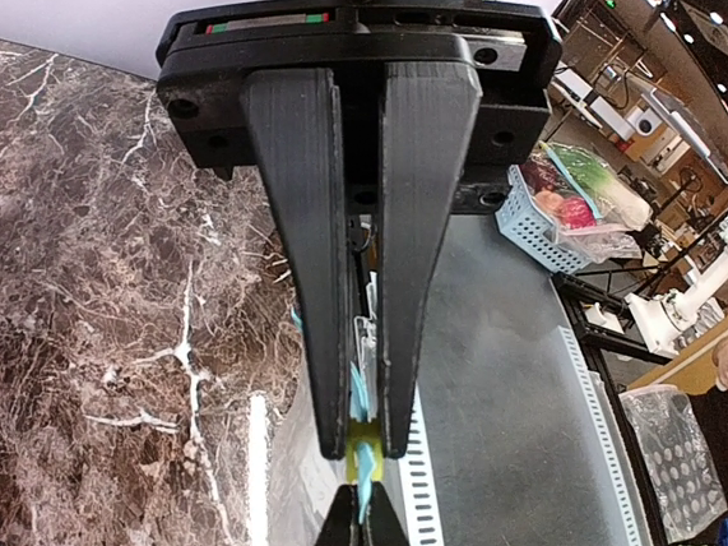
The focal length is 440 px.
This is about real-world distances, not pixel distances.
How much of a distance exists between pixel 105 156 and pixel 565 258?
74.3 centimetres

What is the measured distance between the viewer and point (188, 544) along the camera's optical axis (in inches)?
9.65

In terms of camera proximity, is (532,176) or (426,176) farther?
(532,176)

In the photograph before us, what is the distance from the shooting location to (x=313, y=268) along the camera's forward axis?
0.264 feet

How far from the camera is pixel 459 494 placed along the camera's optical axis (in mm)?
383

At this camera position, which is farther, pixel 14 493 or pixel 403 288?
pixel 14 493

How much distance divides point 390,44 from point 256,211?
42.8 cm

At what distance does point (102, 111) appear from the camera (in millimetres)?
456

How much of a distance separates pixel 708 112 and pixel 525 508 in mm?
5363

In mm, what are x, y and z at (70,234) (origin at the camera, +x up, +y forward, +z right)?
(35, 341, -271)

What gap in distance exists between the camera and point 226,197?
47.8cm

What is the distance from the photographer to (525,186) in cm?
71.1

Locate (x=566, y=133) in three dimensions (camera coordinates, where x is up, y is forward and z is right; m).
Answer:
(1.371, 3.868, 2.013)

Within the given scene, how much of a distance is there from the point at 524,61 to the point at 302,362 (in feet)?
1.12

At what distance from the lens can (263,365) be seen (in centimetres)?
37.2

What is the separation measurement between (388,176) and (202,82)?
0.05 m

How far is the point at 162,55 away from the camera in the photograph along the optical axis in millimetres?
90

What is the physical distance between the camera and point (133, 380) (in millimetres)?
299

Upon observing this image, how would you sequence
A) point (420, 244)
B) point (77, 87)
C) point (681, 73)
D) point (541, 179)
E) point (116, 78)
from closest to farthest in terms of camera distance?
point (420, 244) → point (77, 87) → point (116, 78) → point (541, 179) → point (681, 73)

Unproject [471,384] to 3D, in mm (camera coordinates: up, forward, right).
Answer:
(-129, 488, 125)

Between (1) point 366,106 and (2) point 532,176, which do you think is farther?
(2) point 532,176

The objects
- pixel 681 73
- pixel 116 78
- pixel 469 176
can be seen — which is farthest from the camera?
pixel 681 73

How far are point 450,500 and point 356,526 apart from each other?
355 mm
